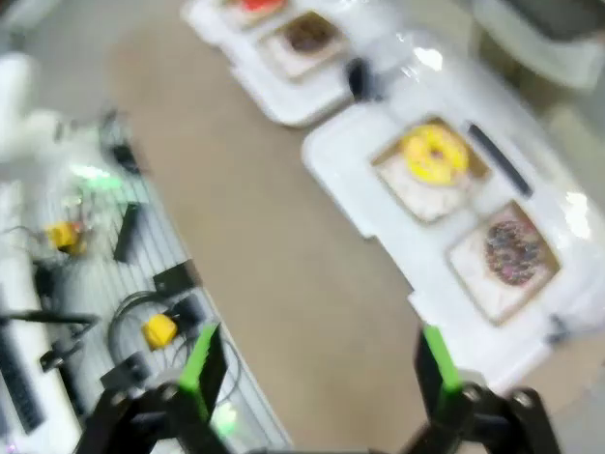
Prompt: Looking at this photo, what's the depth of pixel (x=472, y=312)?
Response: 0.445 metres

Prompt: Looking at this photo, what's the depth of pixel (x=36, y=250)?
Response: 0.828 metres

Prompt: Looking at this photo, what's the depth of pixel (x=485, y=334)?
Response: 0.432 metres

